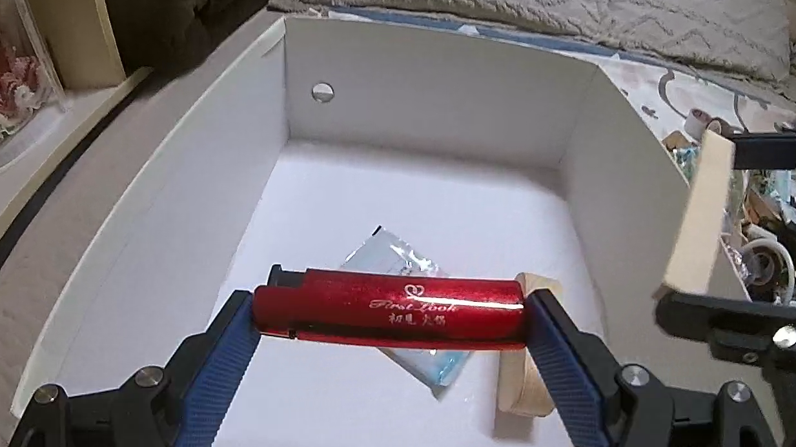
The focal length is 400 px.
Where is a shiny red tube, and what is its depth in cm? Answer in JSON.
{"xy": [350, 307], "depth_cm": 10.6}
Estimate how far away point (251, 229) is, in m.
0.269
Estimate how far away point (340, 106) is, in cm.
33.0
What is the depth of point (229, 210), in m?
0.234
